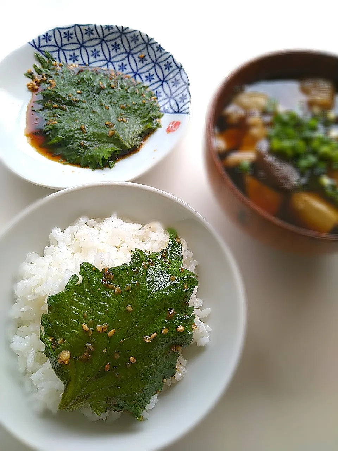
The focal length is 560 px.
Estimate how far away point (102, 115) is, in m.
0.34
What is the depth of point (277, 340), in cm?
31.5
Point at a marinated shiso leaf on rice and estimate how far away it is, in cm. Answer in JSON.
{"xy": [120, 330], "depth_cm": 27.2}
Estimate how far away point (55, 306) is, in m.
0.27
